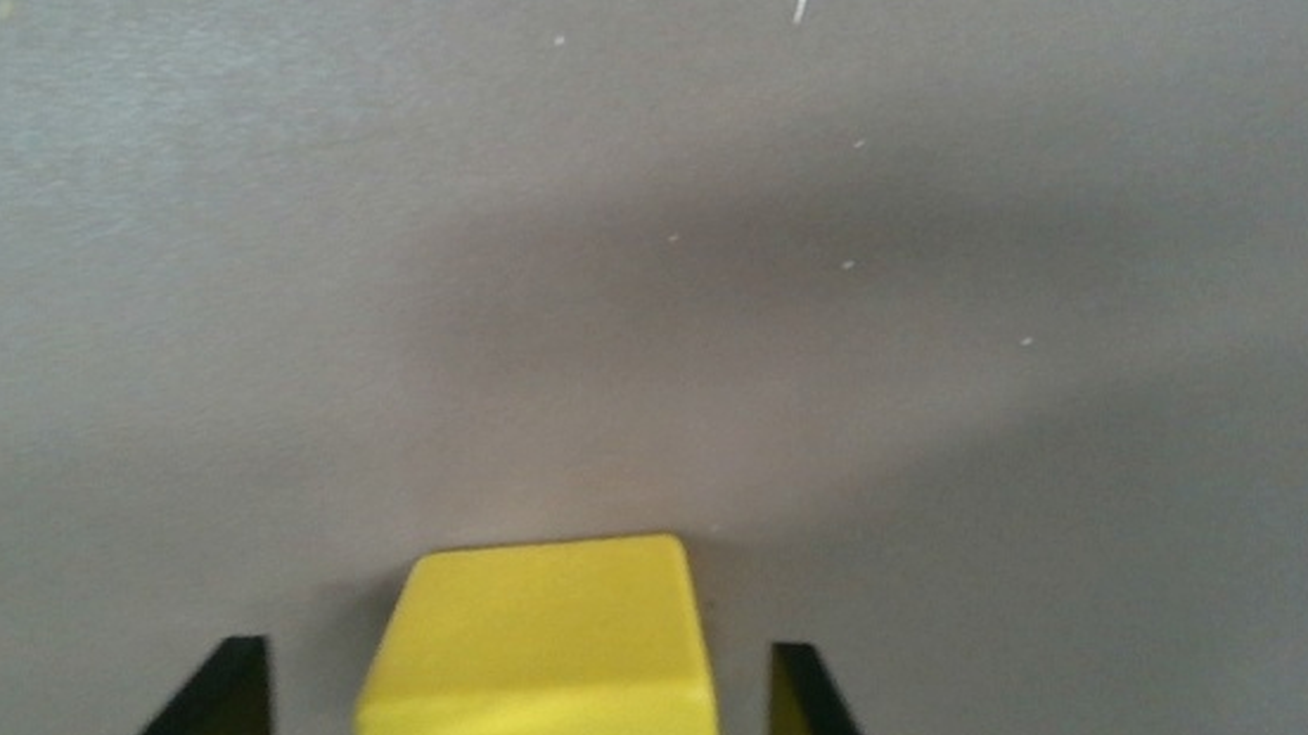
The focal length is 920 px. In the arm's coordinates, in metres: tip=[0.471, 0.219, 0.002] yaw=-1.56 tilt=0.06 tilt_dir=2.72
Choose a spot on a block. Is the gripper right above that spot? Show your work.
Block: at (539, 726)
Where the gripper would land: (528, 671)
Error right in the image ≈ 0.005 m
Error up in the image ≈ 0.015 m, after correcting for the viewing angle (in raw pixels, the point is below the landing spot)
Image right, in the arm's axes = (cos(yaw), sin(yaw)) = (cos(-1.56), sin(-1.56)) = (0.011, -1.000)
Image up, in the arm's axes = (-sin(yaw), cos(yaw)) = (1.000, 0.011)
Move = error right · image right + error up · image up = 0.005 · (0.011, -1.000) + 0.015 · (1.000, 0.011) = (0.015, -0.005) m
Target = tip + move = (0.471, 0.219) + (0.015, -0.005) = (0.486, 0.214) m
Length of the move = √(0.015² + (-0.005)²) = 0.016 m
Lined up (within 0.02 m)? 0.016 < 0.02, so yes
